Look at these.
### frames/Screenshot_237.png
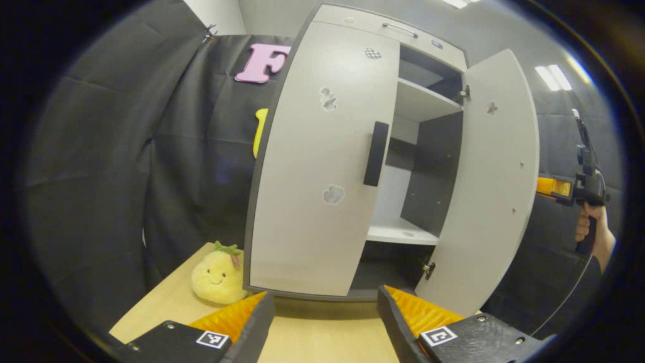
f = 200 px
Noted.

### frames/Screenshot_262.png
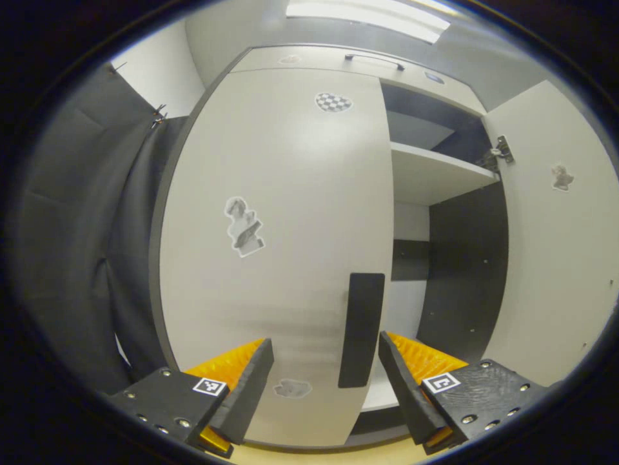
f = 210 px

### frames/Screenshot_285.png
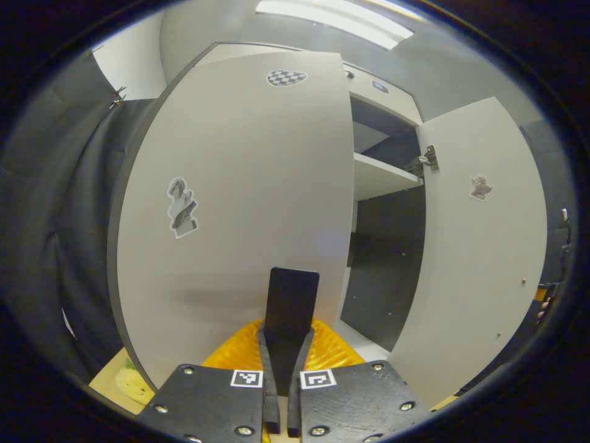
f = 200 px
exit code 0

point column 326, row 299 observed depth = 0.169 metres
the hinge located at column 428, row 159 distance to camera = 0.303 metres
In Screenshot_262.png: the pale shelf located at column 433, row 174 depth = 0.304 metres
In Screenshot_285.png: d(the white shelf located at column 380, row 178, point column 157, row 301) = 0.398 metres
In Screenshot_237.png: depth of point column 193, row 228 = 0.812 metres
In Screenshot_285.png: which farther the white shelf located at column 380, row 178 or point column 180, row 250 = the white shelf located at column 380, row 178
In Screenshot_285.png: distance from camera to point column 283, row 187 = 0.172 metres
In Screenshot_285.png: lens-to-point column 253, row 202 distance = 0.163 metres
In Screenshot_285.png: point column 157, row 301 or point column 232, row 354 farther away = point column 157, row 301
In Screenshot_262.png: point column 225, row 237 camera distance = 0.193 metres
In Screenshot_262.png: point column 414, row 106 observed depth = 0.285 metres
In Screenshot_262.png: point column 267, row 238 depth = 0.194 metres
